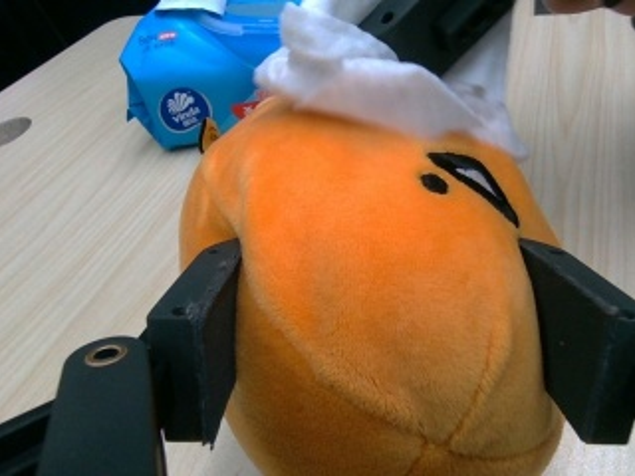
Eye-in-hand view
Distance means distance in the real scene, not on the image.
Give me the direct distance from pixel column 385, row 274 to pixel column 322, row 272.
Around 0.4 inches
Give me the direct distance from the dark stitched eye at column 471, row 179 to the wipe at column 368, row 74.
Around 1.4 inches
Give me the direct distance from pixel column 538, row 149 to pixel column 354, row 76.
Around 7.6 inches
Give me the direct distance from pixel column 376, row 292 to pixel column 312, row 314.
Around 0.4 inches
